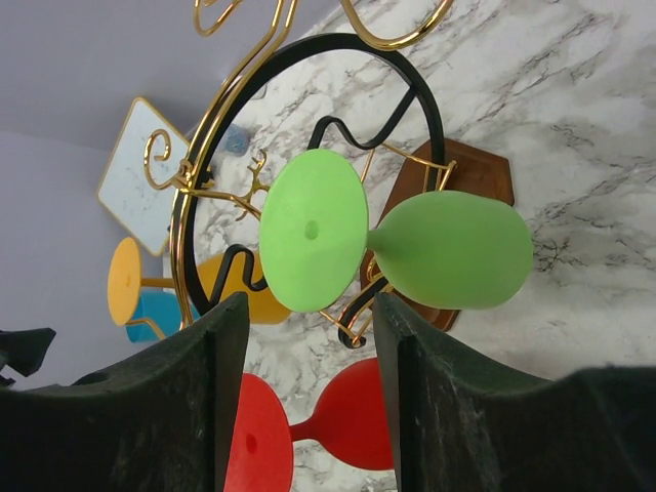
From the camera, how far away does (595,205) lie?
338 mm

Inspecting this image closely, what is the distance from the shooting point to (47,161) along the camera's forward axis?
0.894 m

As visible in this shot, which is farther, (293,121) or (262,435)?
(293,121)

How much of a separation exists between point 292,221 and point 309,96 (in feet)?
1.604

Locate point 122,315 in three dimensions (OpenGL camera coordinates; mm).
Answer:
(-175, -57, -339)

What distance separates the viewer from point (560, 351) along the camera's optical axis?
349 millimetres

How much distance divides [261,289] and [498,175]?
25.0cm

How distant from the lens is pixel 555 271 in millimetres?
357

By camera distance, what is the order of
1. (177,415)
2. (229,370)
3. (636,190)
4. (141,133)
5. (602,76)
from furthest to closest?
(141,133), (602,76), (636,190), (229,370), (177,415)

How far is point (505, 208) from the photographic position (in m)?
0.267

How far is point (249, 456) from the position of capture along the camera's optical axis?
206 millimetres

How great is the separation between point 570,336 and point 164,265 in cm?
88.3

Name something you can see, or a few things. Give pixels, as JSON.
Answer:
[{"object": "red glass", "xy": [359, 415]}]

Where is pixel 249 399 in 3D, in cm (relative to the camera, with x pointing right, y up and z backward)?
(-4.3, -8.0, -21.3)

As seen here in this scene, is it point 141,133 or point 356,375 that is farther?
point 141,133

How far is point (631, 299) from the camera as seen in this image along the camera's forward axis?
12.41 inches

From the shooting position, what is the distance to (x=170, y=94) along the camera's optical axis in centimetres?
79.8

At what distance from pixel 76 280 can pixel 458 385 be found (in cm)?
101.0
